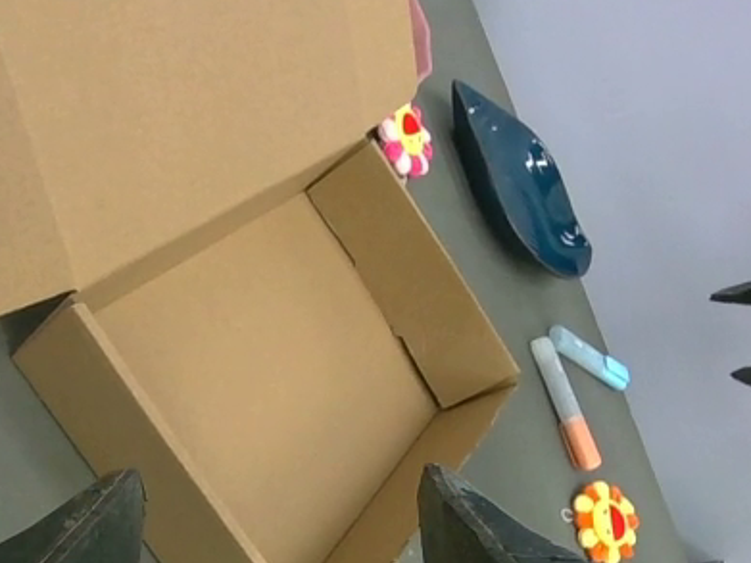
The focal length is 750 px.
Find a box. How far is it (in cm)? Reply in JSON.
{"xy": [137, 108], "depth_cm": 30.2}
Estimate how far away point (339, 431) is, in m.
0.452
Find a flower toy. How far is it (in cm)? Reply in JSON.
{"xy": [605, 519], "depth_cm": 60.4}
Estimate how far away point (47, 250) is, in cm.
26.9
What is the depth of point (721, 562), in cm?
76.9
